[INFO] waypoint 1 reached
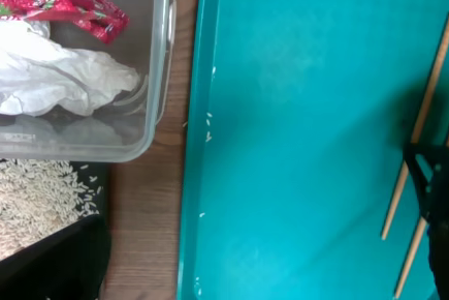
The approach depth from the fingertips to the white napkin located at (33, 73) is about sixteen centimetres.
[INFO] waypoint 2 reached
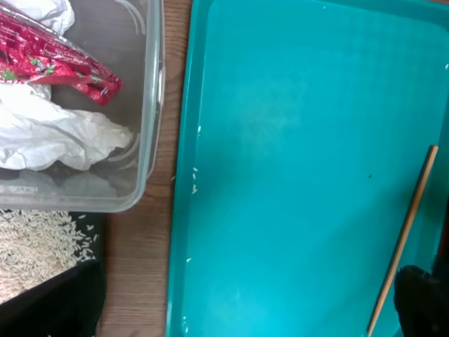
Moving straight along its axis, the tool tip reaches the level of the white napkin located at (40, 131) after sixteen centimetres.
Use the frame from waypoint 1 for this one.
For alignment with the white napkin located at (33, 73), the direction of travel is left.
